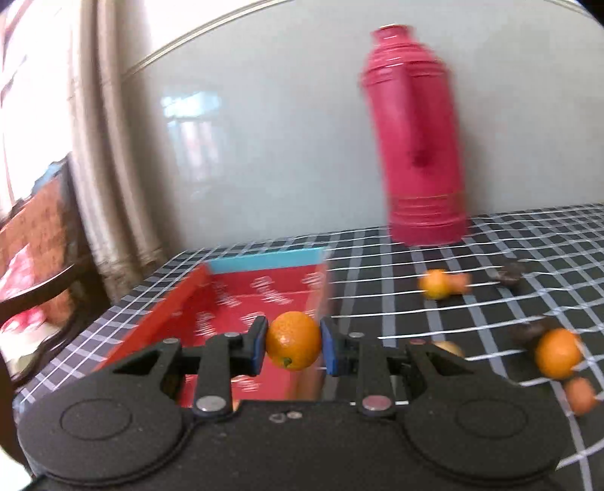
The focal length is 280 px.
**Question:** Looking at this photo, what's the depth of the round orange fruit at x=293, y=346, in centimeters? Reply in plain English.
**Answer:** 12.5 centimetres from the camera.

**Question:** Looking at this photo, what's the depth of the checked tablecloth at x=415, y=314, in centimeters? Reply in plain English.
**Answer:** 26.8 centimetres from the camera.

**Question:** Looking at this photo, what's the depth of the surface at x=503, y=284, in centimeters? Reply in plain English.
**Answer:** 25.2 centimetres from the camera.

**Question:** Looking at this photo, what's the depth of the red cardboard box at x=242, y=302, in centimeters? Reply in plain English.
**Answer:** 36.3 centimetres from the camera.

**Question:** Looking at this photo, what's the depth of the surface at x=333, y=174, in centimeters? Reply in plain English.
**Answer:** 55.0 centimetres from the camera.

